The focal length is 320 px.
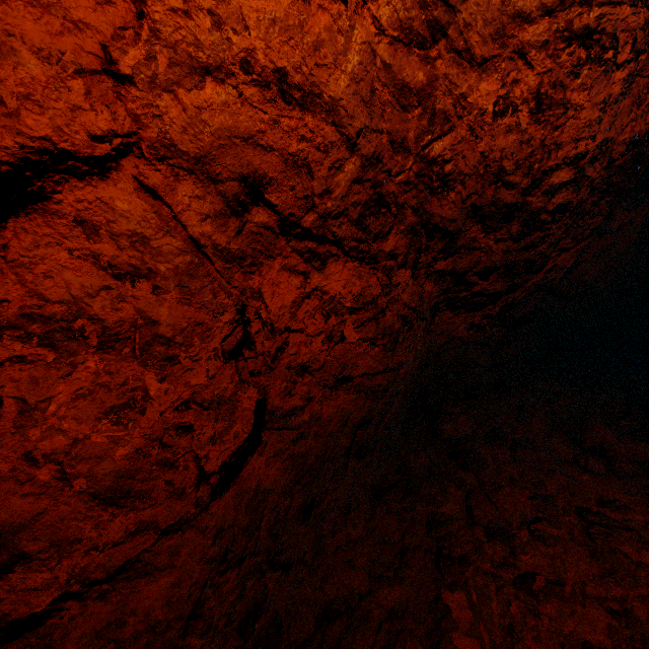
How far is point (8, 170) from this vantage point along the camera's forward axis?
2.72 feet

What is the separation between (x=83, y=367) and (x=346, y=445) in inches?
53.9

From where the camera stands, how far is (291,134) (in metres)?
1.25

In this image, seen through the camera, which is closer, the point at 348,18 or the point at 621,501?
the point at 348,18

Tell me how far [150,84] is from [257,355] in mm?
988

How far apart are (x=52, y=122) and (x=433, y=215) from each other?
1661 mm

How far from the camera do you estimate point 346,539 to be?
69.9 inches

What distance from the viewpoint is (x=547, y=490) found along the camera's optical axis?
1.93 meters

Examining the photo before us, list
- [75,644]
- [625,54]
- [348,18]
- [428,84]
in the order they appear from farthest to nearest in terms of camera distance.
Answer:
[625,54] > [428,84] > [348,18] > [75,644]

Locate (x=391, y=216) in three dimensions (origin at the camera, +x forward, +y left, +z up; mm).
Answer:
(1726, -359, 574)

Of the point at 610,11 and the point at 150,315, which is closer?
the point at 150,315

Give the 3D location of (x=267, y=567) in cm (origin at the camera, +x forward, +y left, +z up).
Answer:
(143, 25, -107)

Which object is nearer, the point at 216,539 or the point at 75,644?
the point at 75,644

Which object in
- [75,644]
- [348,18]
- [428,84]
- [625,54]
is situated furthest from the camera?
[625,54]

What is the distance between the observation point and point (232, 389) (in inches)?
52.2

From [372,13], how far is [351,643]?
2.58 meters

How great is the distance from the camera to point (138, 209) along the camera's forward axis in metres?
1.02

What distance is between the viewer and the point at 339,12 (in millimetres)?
1177

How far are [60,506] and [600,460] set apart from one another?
2781 millimetres

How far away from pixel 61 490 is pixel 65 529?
11cm

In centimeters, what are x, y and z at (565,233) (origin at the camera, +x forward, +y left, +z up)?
(228, -169, 64)

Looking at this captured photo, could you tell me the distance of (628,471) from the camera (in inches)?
77.9

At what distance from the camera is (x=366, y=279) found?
1742mm
